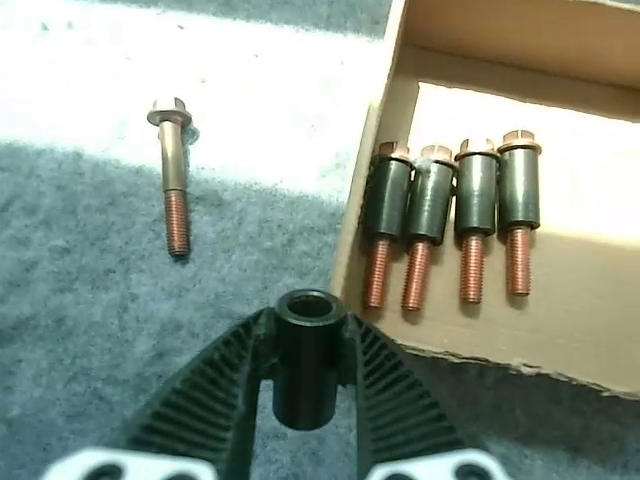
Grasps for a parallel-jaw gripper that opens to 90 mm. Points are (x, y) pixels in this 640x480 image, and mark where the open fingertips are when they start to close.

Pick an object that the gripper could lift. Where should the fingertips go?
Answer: [[139, 179], [212, 179]]

